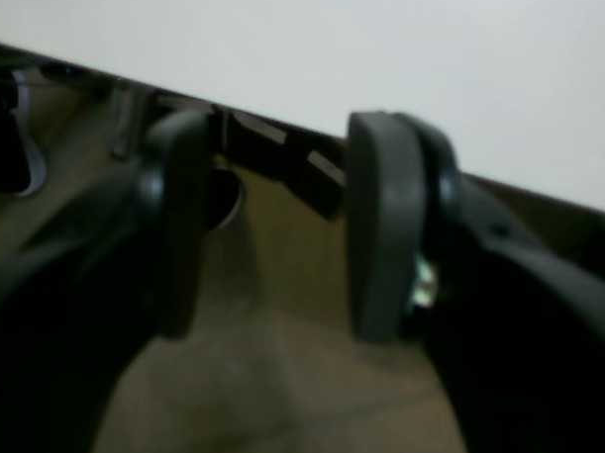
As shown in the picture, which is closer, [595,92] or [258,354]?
[595,92]

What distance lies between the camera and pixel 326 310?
108.3cm

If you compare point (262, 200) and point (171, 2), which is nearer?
point (171, 2)

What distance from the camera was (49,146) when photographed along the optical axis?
1.133 metres

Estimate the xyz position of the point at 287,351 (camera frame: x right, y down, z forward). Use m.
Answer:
(-0.032, 0.254, 1.129)

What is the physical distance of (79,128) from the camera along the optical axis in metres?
1.104

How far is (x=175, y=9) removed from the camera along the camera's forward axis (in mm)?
158

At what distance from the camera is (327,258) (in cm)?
105.2

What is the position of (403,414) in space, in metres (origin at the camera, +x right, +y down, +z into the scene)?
(0.198, 0.369, 1.104)

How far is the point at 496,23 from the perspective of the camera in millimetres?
138

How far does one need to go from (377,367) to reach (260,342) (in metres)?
0.241

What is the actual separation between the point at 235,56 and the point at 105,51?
0.045m

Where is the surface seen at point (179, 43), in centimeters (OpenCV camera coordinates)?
(-3.8, -5.7, 16.1)

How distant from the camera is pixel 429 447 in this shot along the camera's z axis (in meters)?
1.109

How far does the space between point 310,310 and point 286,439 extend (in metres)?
0.306

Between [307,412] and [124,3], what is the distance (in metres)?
1.095

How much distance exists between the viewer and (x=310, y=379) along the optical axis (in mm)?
1133

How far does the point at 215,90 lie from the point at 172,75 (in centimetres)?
1.5

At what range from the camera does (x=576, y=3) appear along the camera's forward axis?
0.432 feet

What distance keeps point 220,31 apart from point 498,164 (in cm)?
8.9

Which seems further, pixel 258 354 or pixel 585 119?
pixel 258 354
